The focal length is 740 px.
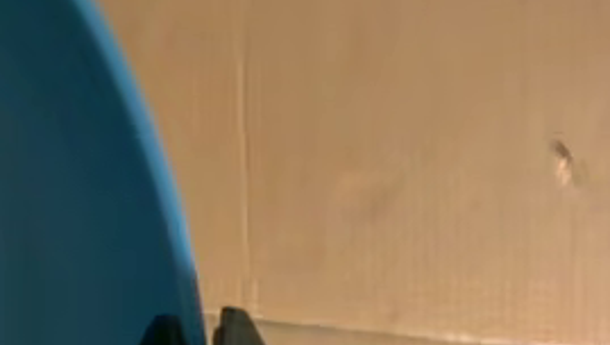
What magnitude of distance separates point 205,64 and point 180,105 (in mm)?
33

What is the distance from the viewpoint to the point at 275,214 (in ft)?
1.628

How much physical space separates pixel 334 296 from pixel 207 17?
0.202m

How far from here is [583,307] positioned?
18.32 inches

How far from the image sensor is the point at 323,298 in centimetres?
49.7

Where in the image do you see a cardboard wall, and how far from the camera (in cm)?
[554,39], 44.7 cm

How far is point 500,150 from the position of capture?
46.2cm

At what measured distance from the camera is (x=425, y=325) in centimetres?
48.6

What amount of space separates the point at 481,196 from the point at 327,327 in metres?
0.130

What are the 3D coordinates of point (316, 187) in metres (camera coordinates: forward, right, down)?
(0.488, 0.006, 0.009)

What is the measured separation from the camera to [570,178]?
45.7 cm

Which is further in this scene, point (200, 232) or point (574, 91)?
point (200, 232)

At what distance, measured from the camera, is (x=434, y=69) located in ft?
1.519

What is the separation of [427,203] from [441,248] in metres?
0.029

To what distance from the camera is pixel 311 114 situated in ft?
1.582

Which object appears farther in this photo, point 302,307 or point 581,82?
point 302,307

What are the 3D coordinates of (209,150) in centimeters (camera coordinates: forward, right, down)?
(50.0, -6.6, -1.5)
